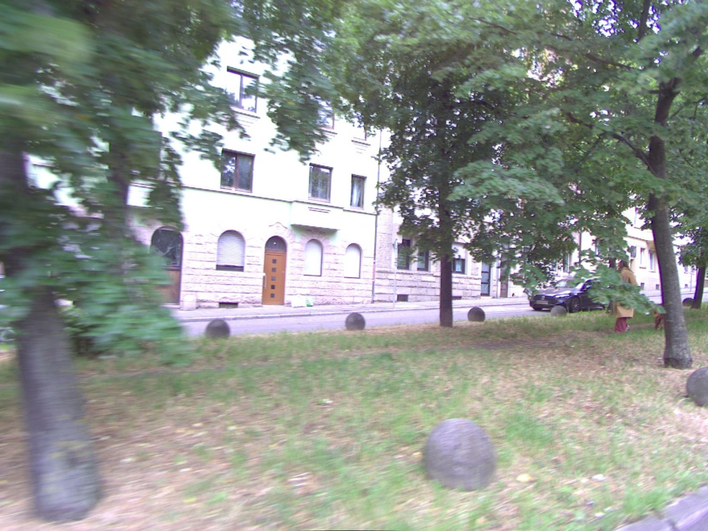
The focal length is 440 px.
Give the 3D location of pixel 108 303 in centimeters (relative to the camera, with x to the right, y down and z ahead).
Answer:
(-126, 19, 223)

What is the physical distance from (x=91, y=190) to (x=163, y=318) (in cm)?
75

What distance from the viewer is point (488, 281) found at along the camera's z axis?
1052 inches

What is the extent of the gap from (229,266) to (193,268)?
1493mm

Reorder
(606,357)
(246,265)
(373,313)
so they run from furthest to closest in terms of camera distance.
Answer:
(246,265), (373,313), (606,357)

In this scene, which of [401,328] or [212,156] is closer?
[212,156]

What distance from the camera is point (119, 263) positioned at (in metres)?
2.48

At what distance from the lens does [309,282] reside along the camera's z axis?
19.6 meters

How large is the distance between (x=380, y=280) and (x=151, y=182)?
58.1 ft

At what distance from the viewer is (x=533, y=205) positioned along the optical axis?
5430mm

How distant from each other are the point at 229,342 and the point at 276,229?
11.6m

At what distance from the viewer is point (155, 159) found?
2.78 metres

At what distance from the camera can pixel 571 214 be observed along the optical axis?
644cm

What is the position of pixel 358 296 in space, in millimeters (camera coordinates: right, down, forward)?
(203, 1442, 20962)

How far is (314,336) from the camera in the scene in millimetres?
8391

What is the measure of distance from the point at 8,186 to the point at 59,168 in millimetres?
610

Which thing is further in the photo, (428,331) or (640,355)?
(428,331)

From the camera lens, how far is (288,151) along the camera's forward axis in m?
4.23

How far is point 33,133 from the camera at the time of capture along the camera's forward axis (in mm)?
1708

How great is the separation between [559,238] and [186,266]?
1312 centimetres

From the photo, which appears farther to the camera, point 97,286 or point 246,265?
point 246,265

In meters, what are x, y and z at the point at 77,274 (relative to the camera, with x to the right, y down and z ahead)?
(-1.48, 0.05, 2.33)

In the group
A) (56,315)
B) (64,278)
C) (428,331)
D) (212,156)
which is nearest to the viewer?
(64,278)
